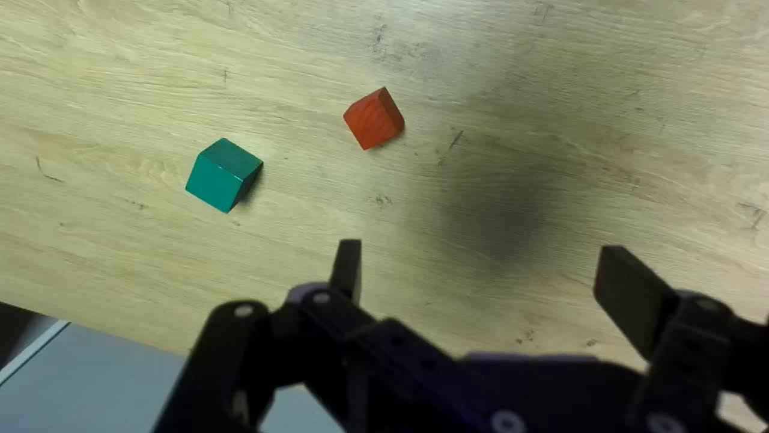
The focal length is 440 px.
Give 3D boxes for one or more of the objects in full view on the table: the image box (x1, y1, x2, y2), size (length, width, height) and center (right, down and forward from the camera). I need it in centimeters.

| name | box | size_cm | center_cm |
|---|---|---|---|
| red wooden cube | [343, 87, 404, 150] | [4.3, 4.1, 3.8] | [-0.8, -9.4, 41.6] |
| green cube | [186, 138, 263, 213] | [5.7, 5.4, 4.6] | [-16.6, -4.6, 47.1] |

